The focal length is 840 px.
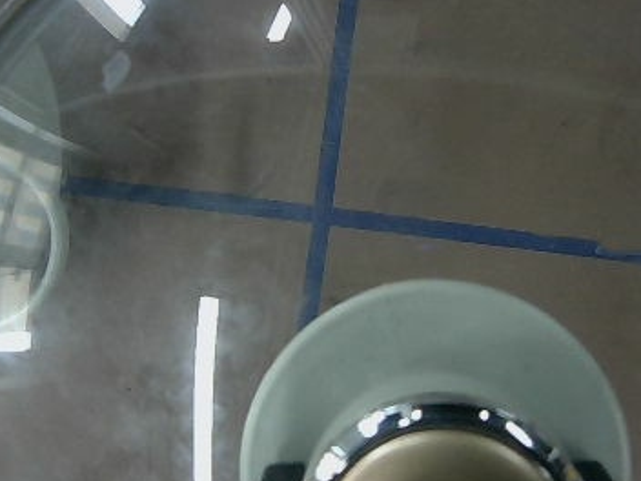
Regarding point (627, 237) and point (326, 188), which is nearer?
point (326, 188)

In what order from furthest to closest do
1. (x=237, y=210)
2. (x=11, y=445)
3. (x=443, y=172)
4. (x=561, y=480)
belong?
(x=443, y=172) → (x=237, y=210) → (x=11, y=445) → (x=561, y=480)

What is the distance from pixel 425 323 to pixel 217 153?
266mm

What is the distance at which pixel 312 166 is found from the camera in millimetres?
416

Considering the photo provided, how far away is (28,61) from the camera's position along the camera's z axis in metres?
0.188

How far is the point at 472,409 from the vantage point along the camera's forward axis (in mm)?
133

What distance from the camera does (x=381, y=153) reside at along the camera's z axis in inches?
16.15

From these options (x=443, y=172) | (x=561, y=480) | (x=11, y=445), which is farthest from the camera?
(x=443, y=172)

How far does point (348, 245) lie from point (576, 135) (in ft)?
0.462

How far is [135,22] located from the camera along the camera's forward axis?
19.8cm

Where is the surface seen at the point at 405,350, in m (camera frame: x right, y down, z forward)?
(0.015, 0.020, 0.150)

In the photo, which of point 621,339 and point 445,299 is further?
point 621,339

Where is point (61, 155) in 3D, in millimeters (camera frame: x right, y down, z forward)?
(-63, -21, 210)

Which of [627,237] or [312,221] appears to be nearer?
[312,221]

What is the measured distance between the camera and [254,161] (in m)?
0.412

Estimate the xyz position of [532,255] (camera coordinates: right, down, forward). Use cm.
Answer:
(11.6, 0.9, 45.7)

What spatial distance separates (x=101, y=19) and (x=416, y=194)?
26.6 cm

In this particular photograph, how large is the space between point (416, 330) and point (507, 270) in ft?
1.046

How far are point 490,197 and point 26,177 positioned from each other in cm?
29.3

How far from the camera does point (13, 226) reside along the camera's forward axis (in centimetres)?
21.0

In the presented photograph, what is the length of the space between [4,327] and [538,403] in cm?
13.5

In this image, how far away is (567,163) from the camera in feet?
1.468

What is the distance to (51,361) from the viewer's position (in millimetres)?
228
